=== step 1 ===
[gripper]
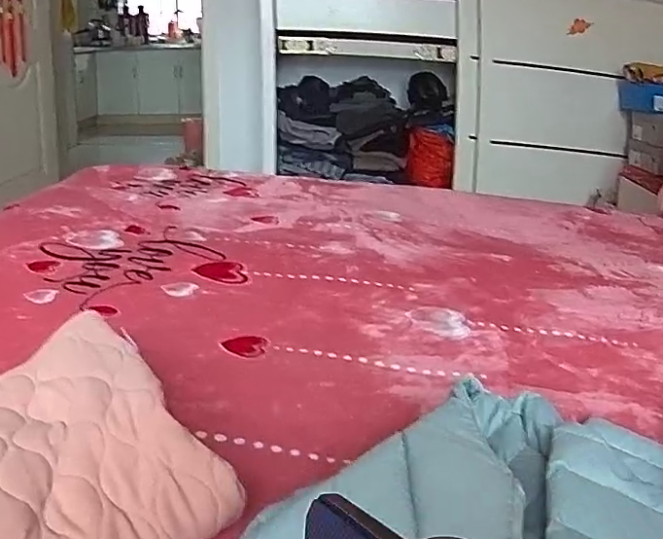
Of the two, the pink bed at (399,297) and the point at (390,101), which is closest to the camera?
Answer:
Should be the pink bed at (399,297).
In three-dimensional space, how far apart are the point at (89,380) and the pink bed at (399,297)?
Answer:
That's roughly 19.1in.
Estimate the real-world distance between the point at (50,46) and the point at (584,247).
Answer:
Best guess: 97.9in.
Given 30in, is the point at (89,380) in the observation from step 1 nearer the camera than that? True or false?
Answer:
True.
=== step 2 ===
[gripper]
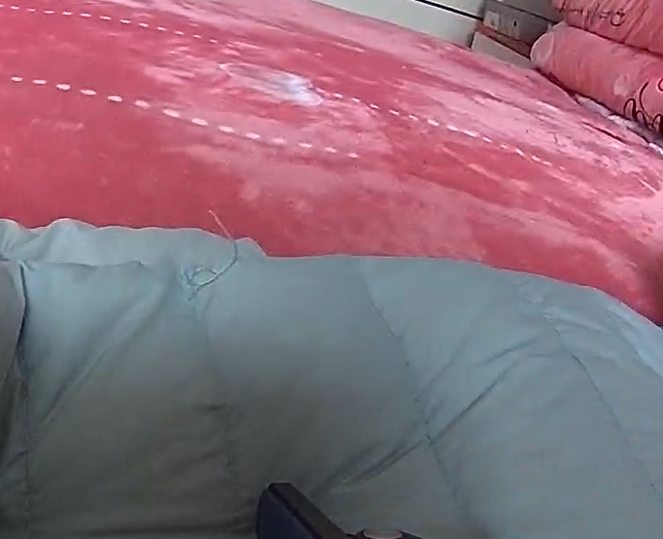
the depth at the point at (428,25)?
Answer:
Somewhere near 91.8in.
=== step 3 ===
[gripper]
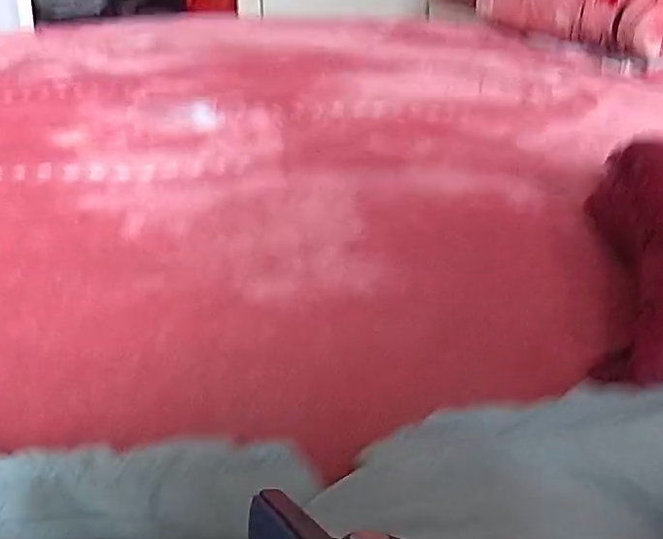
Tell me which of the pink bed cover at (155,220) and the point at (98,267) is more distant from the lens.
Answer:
The pink bed cover at (155,220) is farther.
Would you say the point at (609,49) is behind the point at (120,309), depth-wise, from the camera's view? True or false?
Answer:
True.
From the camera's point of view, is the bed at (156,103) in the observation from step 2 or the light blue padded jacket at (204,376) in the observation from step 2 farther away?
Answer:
That's the bed.
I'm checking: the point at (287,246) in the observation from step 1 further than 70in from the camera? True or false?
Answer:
False.
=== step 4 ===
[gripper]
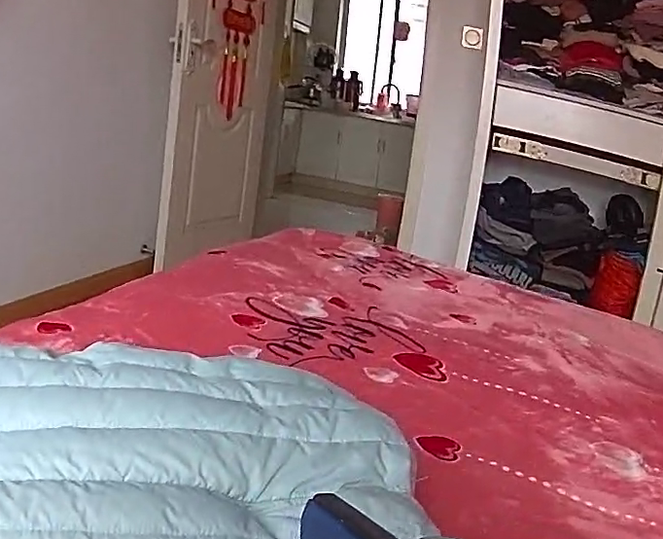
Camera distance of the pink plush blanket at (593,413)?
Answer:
The camera is 36.5in from the pink plush blanket at (593,413).
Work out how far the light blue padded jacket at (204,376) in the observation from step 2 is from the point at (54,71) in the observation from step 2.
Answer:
Somewhere around 15.8in.
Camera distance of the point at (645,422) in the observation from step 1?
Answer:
About 24.9in from the camera.
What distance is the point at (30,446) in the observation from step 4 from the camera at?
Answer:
It's roughly 14.7in from the lens.
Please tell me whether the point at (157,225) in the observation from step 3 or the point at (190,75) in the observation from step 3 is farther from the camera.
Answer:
I'd go with the point at (190,75) in the observation from step 3.
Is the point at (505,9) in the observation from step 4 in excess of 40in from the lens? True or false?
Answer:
True.
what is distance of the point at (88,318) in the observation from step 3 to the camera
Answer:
Looks like 11.6in.
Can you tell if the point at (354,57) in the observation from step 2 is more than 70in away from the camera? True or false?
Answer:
False.
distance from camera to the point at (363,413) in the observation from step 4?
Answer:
The depth is 20.6in.
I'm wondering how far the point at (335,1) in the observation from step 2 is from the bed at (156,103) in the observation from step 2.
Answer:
It comes to 76.8in.
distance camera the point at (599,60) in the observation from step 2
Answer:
I'd estimate 49.8in.
